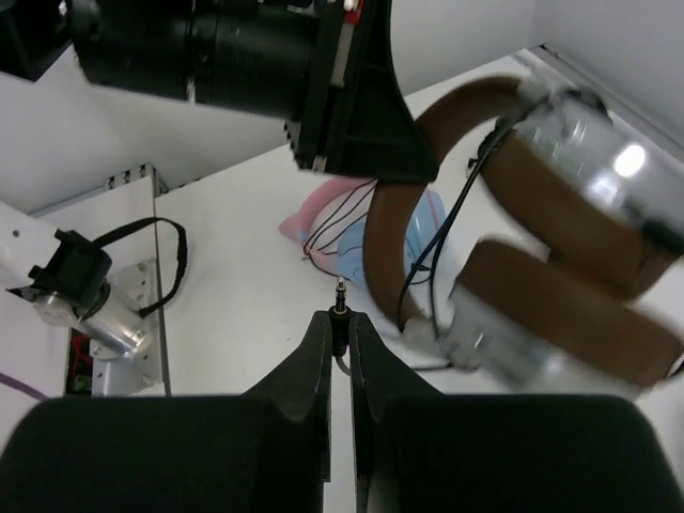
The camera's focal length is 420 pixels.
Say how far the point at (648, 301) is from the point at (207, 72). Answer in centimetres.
~47.2 cm.

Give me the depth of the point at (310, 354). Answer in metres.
~0.103 m.

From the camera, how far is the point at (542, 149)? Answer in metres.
~0.153 m.

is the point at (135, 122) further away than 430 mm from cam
Yes.

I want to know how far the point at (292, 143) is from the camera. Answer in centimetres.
~24.0 cm.

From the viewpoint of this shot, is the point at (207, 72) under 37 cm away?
Yes.

